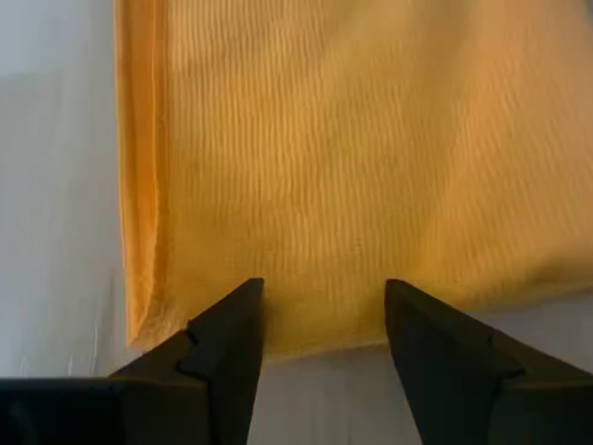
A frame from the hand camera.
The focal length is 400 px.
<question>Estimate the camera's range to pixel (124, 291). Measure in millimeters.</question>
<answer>124 mm</answer>
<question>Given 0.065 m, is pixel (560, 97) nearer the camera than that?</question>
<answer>Nope</answer>
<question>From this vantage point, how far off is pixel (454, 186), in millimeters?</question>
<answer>119 mm</answer>
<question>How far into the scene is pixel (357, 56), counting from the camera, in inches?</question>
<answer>5.3 in</answer>
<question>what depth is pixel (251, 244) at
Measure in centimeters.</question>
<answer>12.0 cm</answer>
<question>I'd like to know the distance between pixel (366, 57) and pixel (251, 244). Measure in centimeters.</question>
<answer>7.3 cm</answer>
